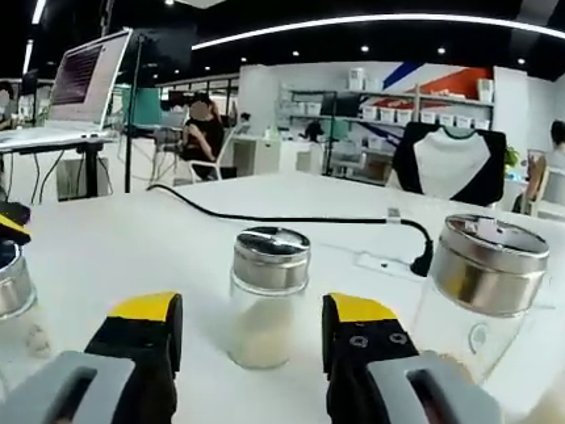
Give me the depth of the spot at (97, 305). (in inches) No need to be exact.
7

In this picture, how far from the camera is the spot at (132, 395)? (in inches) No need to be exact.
2

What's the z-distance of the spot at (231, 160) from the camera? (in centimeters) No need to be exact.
410

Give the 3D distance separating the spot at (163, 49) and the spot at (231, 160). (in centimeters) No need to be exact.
266

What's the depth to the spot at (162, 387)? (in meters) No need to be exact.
0.06

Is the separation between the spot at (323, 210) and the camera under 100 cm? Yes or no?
yes

